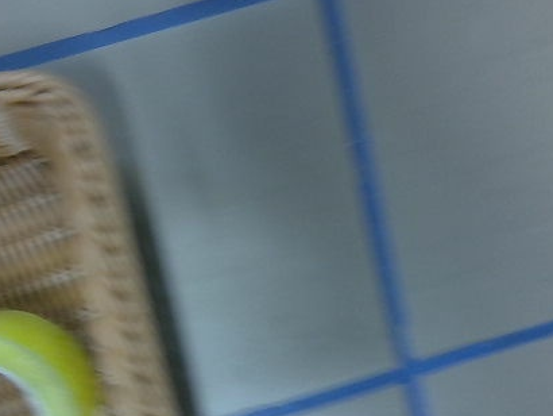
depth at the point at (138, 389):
34 cm
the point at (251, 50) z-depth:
35 cm
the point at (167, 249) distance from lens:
36 cm
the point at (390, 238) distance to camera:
37 cm
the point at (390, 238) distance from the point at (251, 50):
13 cm
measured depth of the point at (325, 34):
35 cm
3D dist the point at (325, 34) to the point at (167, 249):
15 cm
